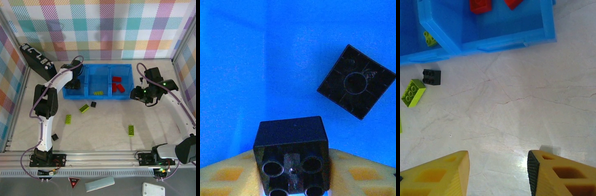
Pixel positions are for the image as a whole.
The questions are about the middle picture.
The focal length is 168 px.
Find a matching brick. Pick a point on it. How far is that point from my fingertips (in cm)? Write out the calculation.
Where the fingertips would meet: at (294, 157), depth ≈ 9.3 cm
Matching brick: at (357, 81), depth ≈ 9.9 cm
Forward = object depth - fingertip depth = 9.9 - 9.3 = 0.6 cm
Right of the fingertips ≈ 3.7 cm
Down from the fingertips ≈ -4.3 cm
Distance = sqrt(forward^2 + right^2 + down^2) = sqrt(0.6^2 + 3.7^2 + (-4.3)^2) = 5.7 cm
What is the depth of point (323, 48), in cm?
11.6
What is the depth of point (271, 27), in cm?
12.1
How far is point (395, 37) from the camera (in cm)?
10.6
